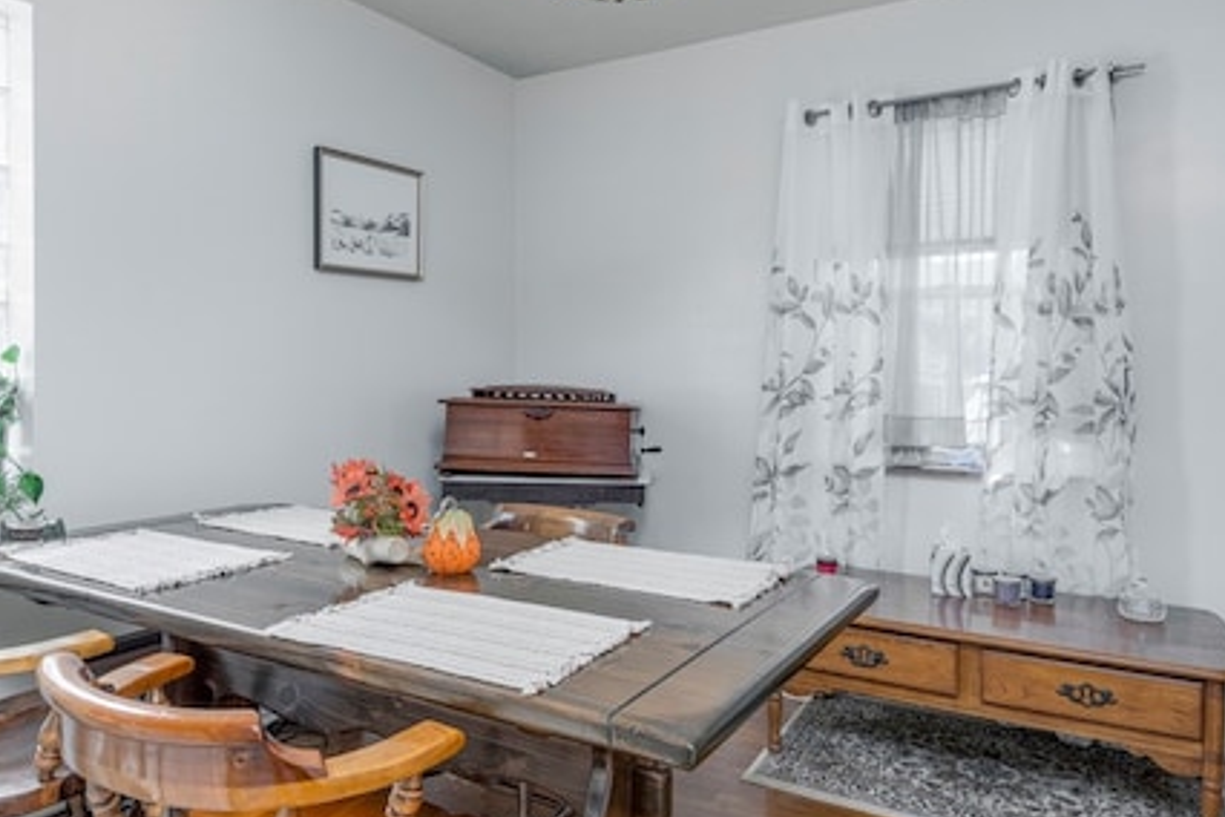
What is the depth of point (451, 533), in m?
2.016
